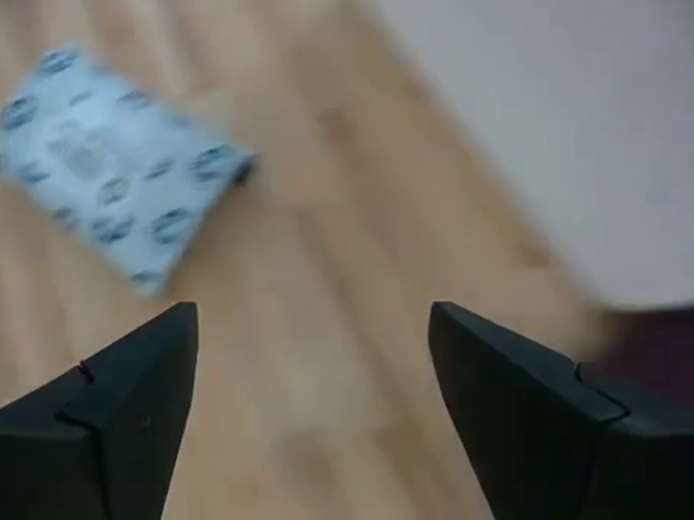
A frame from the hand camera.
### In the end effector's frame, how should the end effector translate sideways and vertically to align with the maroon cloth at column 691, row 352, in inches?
Right by 7.1 in; down by 2.7 in

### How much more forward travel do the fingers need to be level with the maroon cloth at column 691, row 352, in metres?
Around 0.099 m

